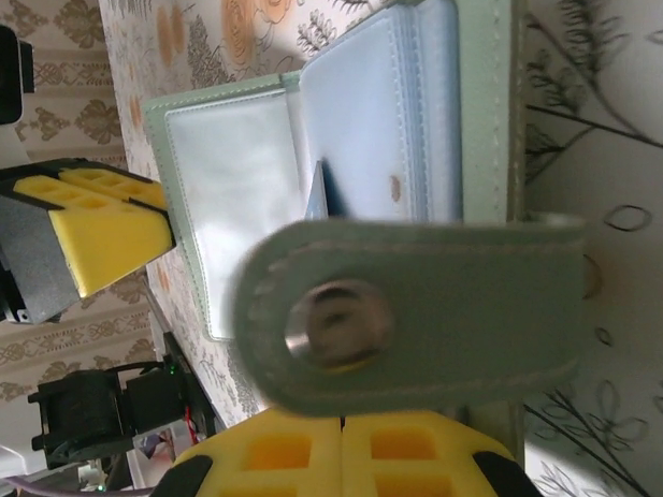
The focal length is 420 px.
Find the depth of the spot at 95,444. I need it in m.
approx. 0.422 m
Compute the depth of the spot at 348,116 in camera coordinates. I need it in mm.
approx. 91 mm
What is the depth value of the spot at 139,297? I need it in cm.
approx. 76.2 cm
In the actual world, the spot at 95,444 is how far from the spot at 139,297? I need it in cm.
approx. 37.3 cm
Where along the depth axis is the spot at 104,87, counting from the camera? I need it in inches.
approx. 25.7 in
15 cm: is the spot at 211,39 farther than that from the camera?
yes
